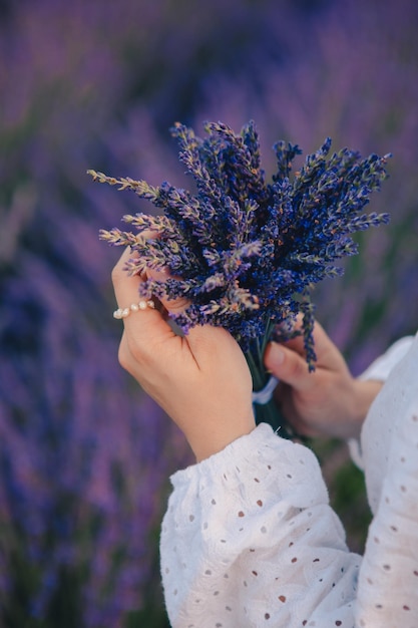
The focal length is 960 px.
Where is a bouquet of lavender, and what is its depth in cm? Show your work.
Pixel: (251, 237)
Edges: (142, 297), (386, 162)
Apparent size = √((386 - 142)² + (297 - 162)²) = 279 px
Physical size ≈ 16.0 cm
Depth = focal length × physical size / apparent size = 960 × 16.0 / 279 = 55.1 cm
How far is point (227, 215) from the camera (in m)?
0.545
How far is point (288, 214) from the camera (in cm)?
55.0
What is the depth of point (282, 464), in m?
0.568
